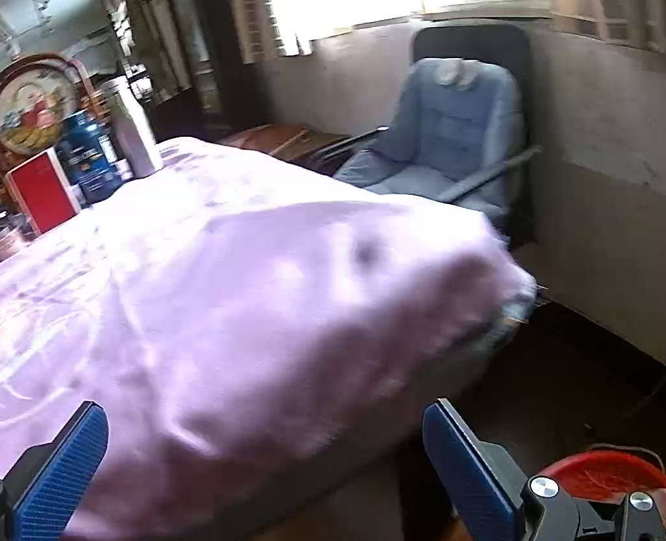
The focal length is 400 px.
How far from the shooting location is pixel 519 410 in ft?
3.15

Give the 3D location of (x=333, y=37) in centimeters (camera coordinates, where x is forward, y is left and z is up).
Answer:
(129.8, -3.4, 86.2)

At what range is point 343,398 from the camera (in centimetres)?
20.9

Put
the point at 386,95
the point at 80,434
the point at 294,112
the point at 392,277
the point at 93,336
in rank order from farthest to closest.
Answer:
the point at 294,112 > the point at 386,95 > the point at 93,336 > the point at 392,277 > the point at 80,434

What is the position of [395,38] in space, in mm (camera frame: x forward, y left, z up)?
(1086, -221, 722)

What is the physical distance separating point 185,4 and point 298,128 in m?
0.99

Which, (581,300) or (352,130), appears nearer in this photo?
(581,300)

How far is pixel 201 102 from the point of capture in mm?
1914

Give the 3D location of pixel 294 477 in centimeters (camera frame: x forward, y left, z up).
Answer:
(20.1, 1.8, -11.5)

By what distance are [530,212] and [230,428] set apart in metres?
0.93

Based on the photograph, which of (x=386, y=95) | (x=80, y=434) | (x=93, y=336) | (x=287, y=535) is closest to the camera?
(x=80, y=434)

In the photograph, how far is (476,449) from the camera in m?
0.09

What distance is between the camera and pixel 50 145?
0.66 m

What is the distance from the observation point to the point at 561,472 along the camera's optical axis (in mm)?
296

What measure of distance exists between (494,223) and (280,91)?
4.500 feet

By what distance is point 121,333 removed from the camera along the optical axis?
26.9 cm

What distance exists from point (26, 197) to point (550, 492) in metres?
0.80

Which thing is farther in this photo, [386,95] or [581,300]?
[386,95]

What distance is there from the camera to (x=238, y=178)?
49.1cm

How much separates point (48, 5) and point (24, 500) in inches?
182.87

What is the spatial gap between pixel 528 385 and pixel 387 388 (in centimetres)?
99.5

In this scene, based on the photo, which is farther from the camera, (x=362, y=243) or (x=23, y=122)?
(x=23, y=122)

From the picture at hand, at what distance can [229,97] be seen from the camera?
5.901 feet
